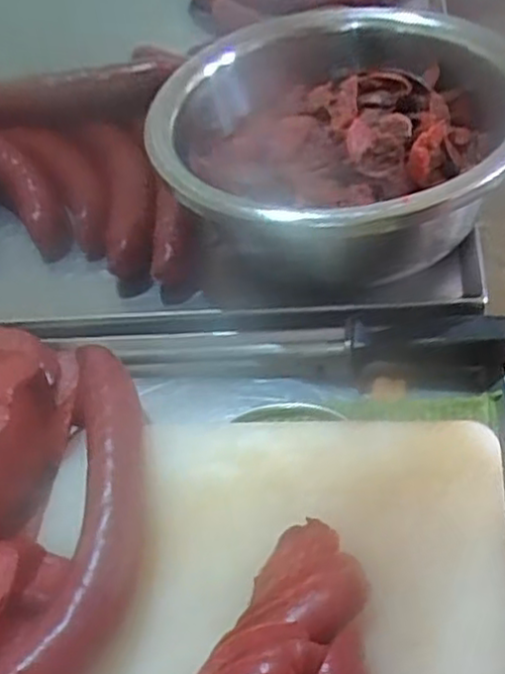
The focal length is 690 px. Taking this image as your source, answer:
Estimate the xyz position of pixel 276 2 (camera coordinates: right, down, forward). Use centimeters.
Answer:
(4.1, -39.9, 98.6)

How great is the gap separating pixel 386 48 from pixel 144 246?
0.33m

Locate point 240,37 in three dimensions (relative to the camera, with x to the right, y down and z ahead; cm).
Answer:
(-0.3, -25.2, 69.5)

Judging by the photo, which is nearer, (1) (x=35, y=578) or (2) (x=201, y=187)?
(1) (x=35, y=578)

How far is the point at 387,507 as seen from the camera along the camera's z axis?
0.41 metres

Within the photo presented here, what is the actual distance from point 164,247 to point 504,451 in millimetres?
320

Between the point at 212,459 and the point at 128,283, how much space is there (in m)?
0.22

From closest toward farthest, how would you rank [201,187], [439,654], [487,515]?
[439,654] → [487,515] → [201,187]

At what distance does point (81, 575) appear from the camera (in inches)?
15.11

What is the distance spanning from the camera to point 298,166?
0.56 meters

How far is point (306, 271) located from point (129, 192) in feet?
0.68

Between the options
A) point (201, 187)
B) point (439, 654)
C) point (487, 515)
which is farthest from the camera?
point (201, 187)

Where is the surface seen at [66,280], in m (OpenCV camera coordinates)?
(-0.161, -0.041, 0.678)

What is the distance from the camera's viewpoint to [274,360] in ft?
1.79

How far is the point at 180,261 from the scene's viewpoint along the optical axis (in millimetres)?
603

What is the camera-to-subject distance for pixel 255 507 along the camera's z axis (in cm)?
42.2

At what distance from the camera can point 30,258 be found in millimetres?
697

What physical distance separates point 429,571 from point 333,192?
0.28m

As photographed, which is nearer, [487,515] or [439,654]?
[439,654]

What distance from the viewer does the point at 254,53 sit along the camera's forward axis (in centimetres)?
69.9

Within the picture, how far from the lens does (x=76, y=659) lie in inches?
14.33

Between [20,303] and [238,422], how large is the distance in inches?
11.86
